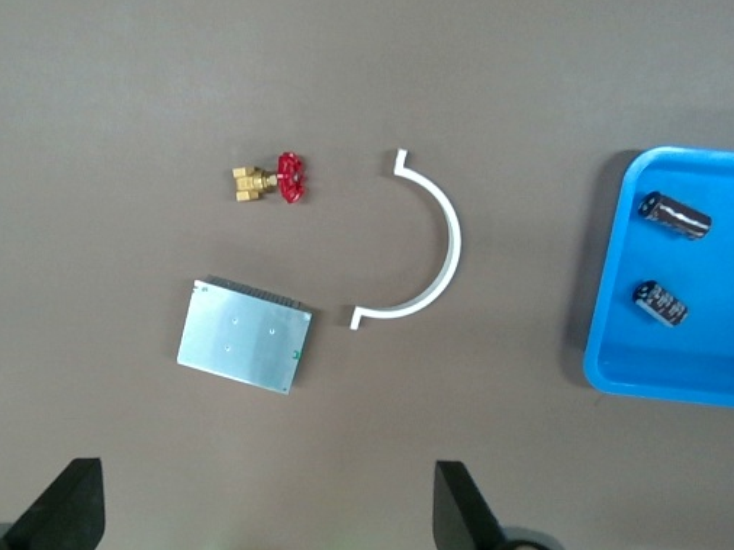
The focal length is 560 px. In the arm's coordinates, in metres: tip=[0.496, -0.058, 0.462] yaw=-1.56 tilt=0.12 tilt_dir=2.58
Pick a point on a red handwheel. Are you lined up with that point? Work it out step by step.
Red handwheel: at (290, 171)
Where the gripper would land: (322, 255)
Gap right in the image ≈ -0.029 m
Gap up in the image ≈ 0.091 m
Image right, in the arm's axes = (cos(yaw), sin(yaw)) = (cos(-1.56), sin(-1.56)) = (0.011, -1.000)
Image up, in the arm's axes = (-sin(yaw), cos(yaw)) = (1.000, 0.011)
Move = gap right · image right + gap up · image up = -0.029 · (0.011, -1.000) + 0.091 · (1.000, 0.011) = (0.091, 0.030) m
Goal = tip + move = (0.496, -0.058) + (0.091, 0.030) = (0.587, -0.028) m
Length of the move = √(0.091² + 0.030²) = 0.096 m
Lined up (within 0.02 m)? 0.096 ≥ 0.02, so no
